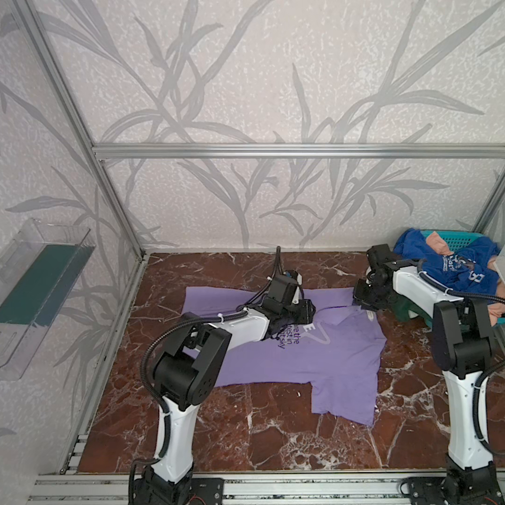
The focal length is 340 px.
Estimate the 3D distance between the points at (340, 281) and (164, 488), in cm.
76.7
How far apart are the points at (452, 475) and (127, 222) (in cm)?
114.2
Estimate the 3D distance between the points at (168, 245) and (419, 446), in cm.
102.5
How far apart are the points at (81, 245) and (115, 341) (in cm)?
39.2
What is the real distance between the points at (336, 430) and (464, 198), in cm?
83.6
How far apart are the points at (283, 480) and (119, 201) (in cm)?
93.4
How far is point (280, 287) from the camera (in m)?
0.804
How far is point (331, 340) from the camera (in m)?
1.011
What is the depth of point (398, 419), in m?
0.863
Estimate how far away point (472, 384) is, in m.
0.622
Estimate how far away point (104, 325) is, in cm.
106.1
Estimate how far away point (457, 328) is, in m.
0.609
